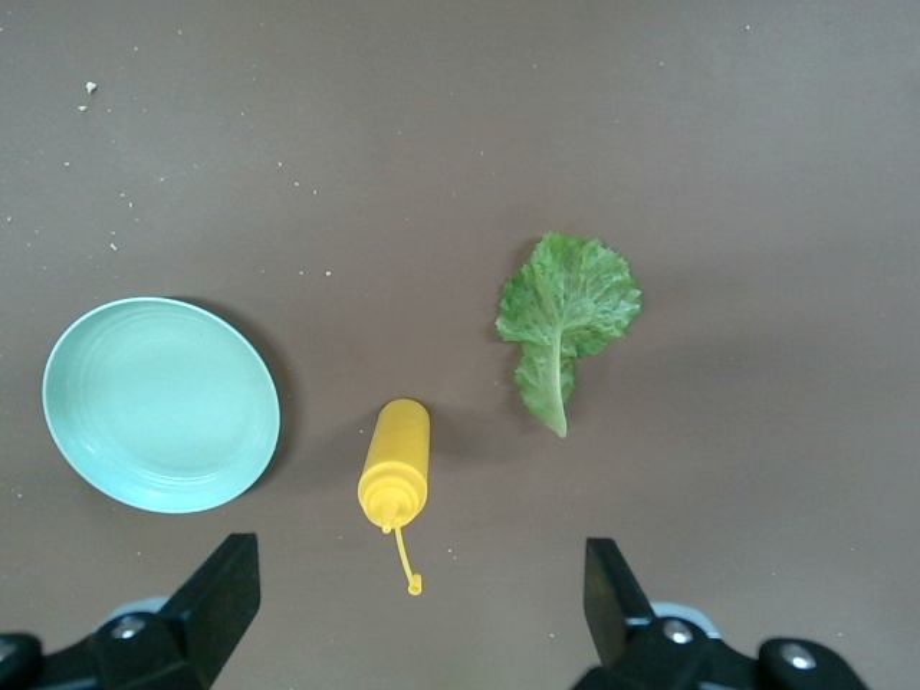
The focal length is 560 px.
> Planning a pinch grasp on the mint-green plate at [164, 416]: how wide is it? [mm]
roughly 197 mm
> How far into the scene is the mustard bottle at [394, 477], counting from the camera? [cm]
roughly 36.5 cm
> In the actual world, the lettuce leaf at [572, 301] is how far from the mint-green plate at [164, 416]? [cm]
roughly 37.6 cm
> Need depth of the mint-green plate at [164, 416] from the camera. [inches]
roughly 19.6 in
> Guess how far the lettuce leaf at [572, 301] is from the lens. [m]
roughly 0.473 m
